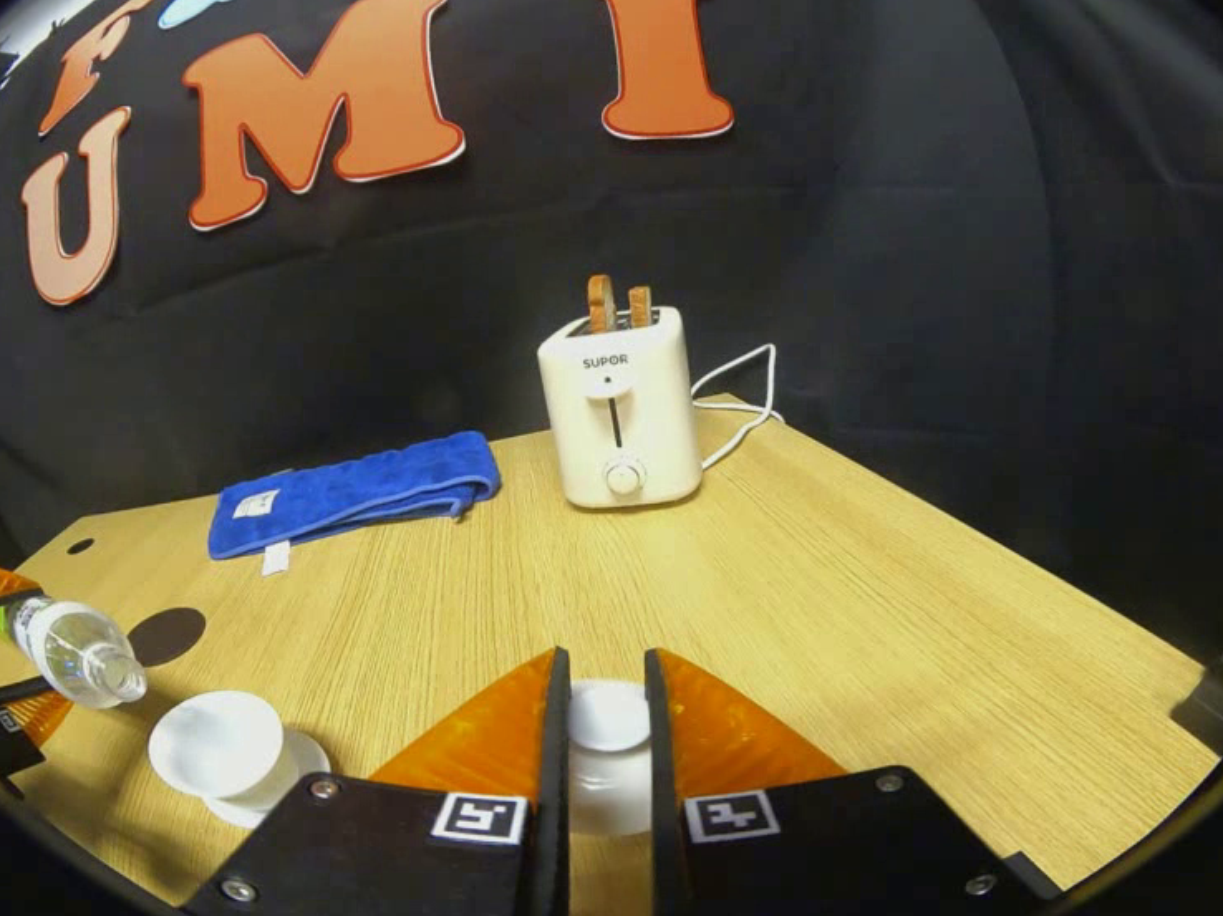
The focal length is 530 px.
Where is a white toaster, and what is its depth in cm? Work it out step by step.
Location: (613, 370)
Opposite edges: (550, 422), (690, 399)
Apparent span = sqrt((690 - 550)^2 + (422 - 399)^2) = 142 px
True span ≈ 12.0 cm
Distance from the camera = focal length * true span / apparent span = 530 * 12.0 / 142 = 44.8 cm
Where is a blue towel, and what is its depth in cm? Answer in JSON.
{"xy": [421, 481], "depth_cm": 53.4}
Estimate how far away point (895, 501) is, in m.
0.385
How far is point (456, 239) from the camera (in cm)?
56.7
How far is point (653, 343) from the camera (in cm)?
41.6
